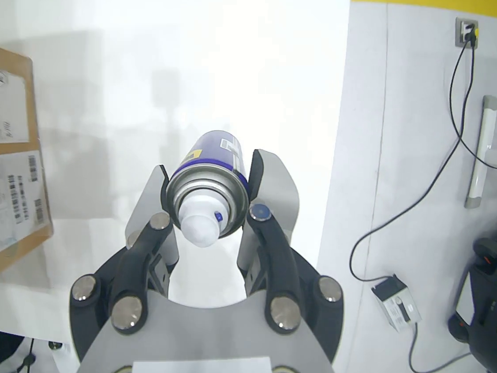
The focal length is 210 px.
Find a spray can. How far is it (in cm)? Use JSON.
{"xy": [207, 189], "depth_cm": 9.6}
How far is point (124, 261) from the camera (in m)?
0.074
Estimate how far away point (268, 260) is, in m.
0.073
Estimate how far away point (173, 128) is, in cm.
25.6
